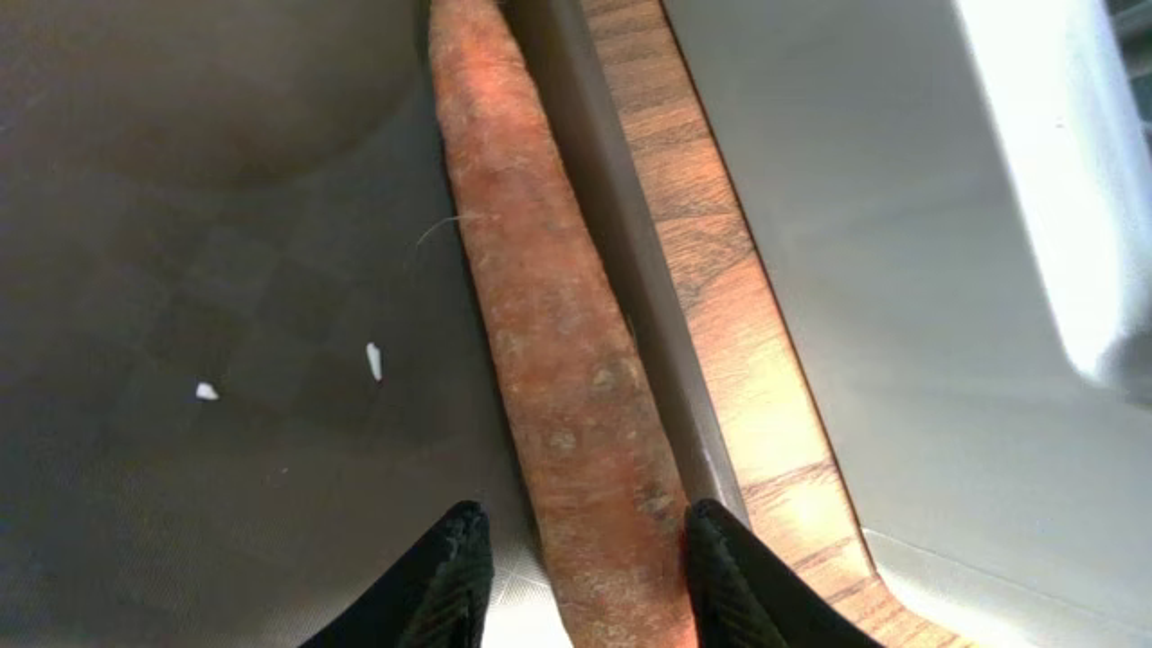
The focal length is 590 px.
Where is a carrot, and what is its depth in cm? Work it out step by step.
Location: (598, 467)
Edges: (490, 341), (617, 308)
Span in the image = √((617 - 490)² + (341 - 308)²) = 131 px
True span ≈ 2.1 cm
Depth = focal length · true span / span in the image = 590 · 2.1 / 131 = 9.5 cm
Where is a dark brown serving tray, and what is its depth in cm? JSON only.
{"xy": [229, 242], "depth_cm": 10.0}
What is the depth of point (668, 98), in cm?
12.3
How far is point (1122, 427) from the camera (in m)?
0.075
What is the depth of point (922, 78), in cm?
8.1
